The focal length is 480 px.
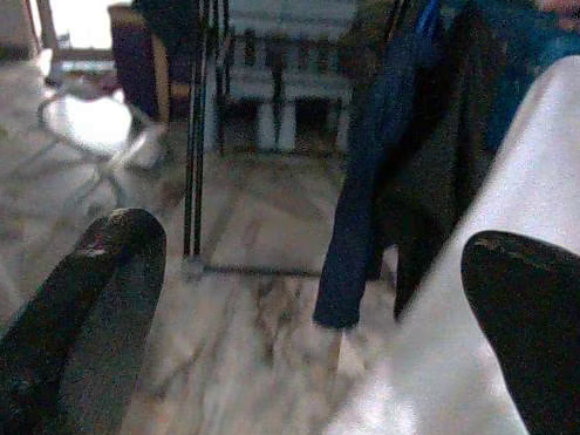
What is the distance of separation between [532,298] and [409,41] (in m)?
0.525

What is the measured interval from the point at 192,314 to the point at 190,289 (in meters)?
0.088

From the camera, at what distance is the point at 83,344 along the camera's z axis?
63 millimetres

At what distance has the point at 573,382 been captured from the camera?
0.071m

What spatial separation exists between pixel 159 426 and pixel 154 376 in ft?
0.364

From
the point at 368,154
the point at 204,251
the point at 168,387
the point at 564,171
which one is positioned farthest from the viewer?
the point at 204,251

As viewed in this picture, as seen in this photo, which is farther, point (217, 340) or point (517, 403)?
point (217, 340)

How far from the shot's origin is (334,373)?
0.991 m

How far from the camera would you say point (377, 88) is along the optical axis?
54.0 centimetres

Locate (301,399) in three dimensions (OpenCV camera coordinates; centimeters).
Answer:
(2.3, 35.7, 93.3)

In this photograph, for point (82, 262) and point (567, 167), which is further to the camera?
point (567, 167)

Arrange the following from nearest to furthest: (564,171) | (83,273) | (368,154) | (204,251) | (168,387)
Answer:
(83,273), (564,171), (368,154), (168,387), (204,251)

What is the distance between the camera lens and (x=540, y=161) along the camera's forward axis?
282mm

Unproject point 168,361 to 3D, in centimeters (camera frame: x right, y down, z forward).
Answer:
(-25.2, 29.9, 98.0)

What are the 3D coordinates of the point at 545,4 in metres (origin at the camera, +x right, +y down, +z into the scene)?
(0.570, -0.477, 1.056)

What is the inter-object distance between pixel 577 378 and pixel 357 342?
40.67 inches

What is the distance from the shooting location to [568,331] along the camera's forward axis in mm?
72

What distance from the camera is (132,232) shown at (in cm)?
8.8

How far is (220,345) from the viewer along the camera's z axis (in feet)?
3.374

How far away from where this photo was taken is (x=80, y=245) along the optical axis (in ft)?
0.268

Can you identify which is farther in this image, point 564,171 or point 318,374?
point 318,374

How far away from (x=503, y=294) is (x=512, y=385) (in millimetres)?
16
